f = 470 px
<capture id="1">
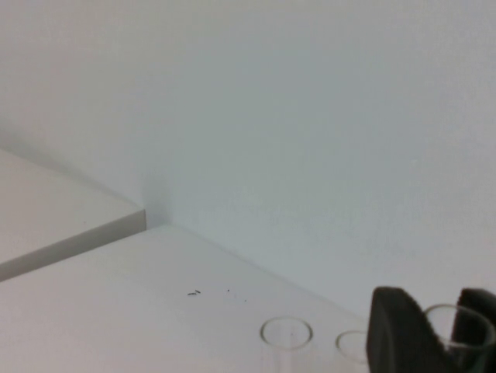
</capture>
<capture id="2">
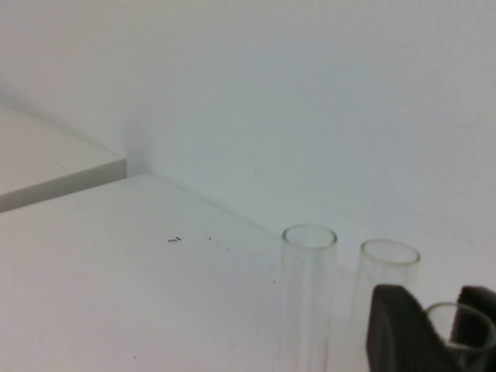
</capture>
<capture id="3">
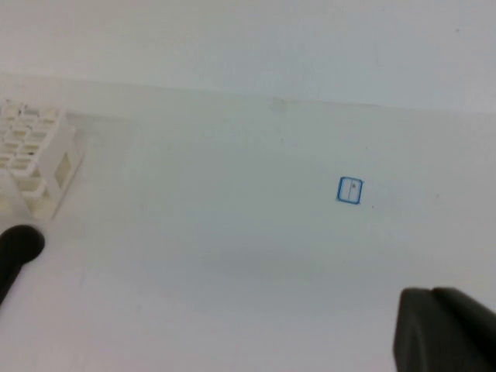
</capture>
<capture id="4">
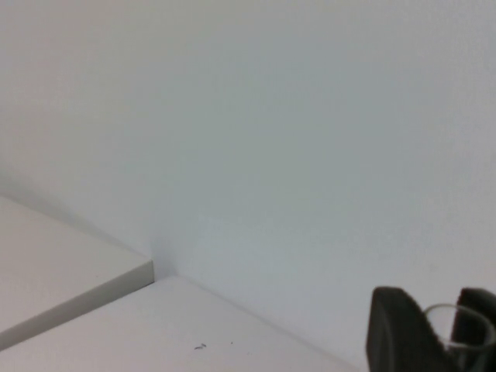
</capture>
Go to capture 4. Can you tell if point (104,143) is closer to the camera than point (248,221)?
no
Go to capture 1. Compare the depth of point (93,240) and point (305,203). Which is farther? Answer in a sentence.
The farther one is point (93,240).
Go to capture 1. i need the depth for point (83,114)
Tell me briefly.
617 mm.
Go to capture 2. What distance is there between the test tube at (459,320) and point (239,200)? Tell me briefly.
approx 369 mm
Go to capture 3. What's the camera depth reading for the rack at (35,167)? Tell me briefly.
437 mm or so.
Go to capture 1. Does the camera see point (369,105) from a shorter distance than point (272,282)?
yes
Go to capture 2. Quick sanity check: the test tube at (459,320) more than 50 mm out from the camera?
yes
